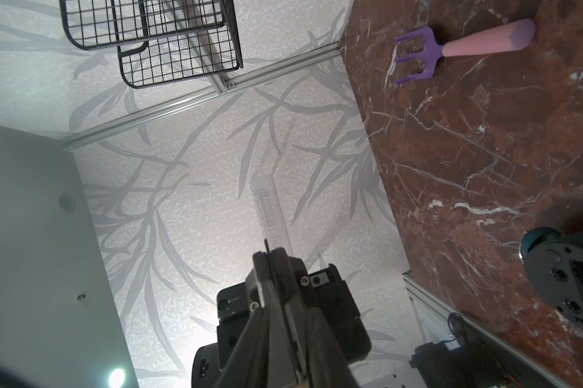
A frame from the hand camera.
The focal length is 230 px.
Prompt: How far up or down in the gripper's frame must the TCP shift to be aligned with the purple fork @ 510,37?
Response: 11.2cm up

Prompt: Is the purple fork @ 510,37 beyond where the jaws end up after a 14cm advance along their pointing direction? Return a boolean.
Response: true

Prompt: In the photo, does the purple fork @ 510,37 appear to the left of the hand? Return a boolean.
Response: false

